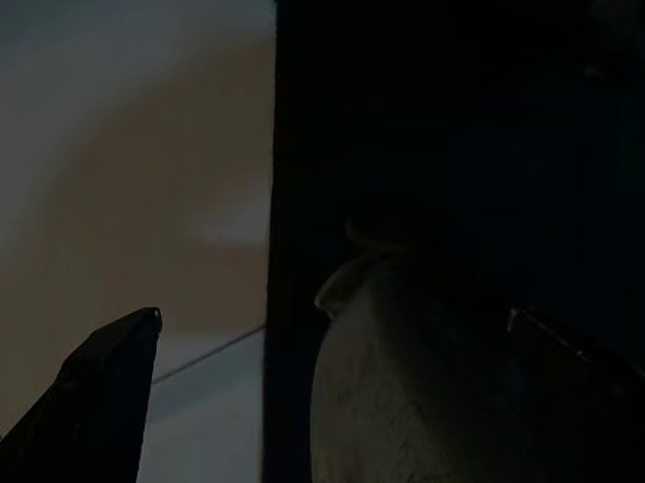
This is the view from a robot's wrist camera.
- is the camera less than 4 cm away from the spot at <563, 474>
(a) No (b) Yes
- a
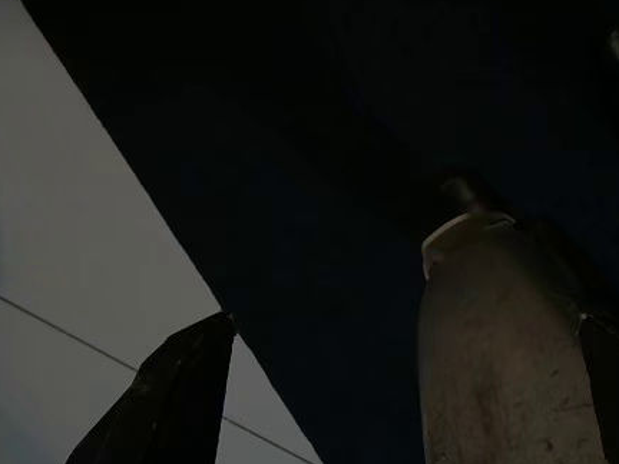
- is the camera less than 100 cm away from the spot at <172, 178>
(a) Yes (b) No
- a
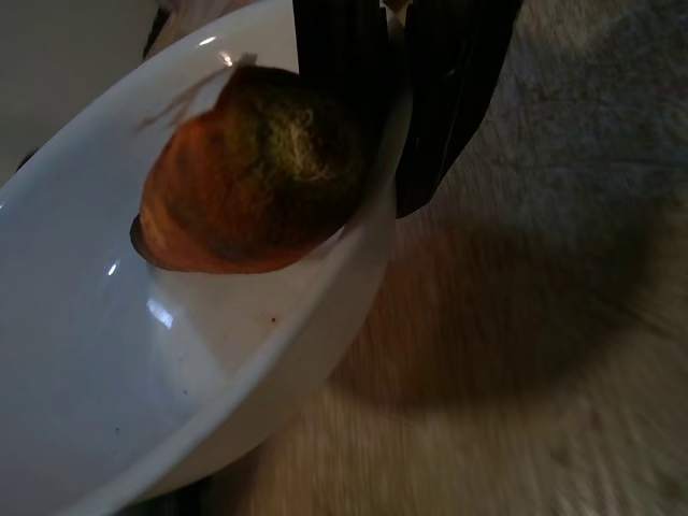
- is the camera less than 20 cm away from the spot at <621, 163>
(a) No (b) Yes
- b
